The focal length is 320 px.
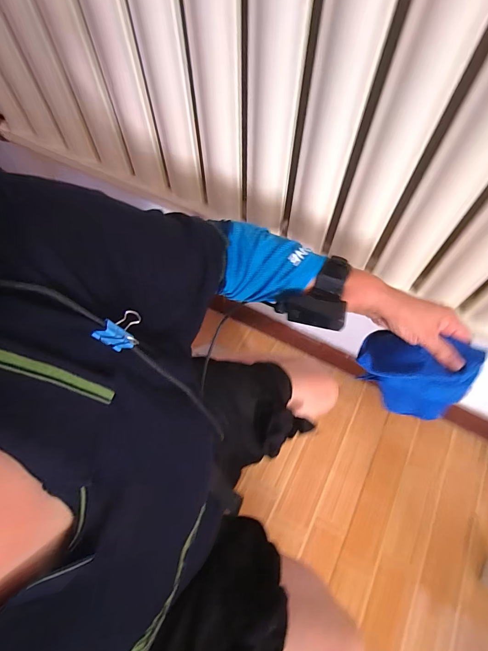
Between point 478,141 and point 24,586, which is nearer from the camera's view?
point 24,586

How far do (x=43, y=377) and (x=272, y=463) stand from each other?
2.615 feet

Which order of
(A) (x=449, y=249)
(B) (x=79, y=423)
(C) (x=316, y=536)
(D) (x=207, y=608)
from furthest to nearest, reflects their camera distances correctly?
(C) (x=316, y=536) → (A) (x=449, y=249) → (D) (x=207, y=608) → (B) (x=79, y=423)

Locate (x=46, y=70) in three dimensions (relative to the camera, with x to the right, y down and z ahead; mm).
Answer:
(-327, -427, 594)

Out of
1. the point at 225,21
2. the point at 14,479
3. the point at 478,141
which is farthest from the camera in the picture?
the point at 225,21

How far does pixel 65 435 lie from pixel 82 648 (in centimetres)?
16.2

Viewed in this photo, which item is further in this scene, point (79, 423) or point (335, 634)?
point (335, 634)

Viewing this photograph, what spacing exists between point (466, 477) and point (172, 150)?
1.103 m

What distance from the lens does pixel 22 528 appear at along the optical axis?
0.190 metres

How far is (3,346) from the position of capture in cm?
18.1

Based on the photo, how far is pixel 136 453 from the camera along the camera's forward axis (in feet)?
0.820

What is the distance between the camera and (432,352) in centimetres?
37.1

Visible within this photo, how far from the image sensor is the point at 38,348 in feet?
0.642

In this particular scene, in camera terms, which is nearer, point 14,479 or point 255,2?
point 14,479

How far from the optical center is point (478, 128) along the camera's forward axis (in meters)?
0.346

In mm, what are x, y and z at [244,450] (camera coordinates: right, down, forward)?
(4, 232, 576)

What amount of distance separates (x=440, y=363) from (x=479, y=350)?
0.045 meters

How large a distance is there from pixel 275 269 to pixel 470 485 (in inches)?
36.51

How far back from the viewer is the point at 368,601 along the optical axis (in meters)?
0.733

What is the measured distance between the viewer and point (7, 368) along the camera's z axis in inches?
7.11

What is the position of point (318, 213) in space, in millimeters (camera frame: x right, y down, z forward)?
(126, -182, 531)

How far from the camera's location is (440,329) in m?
0.364

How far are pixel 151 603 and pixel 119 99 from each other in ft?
2.294
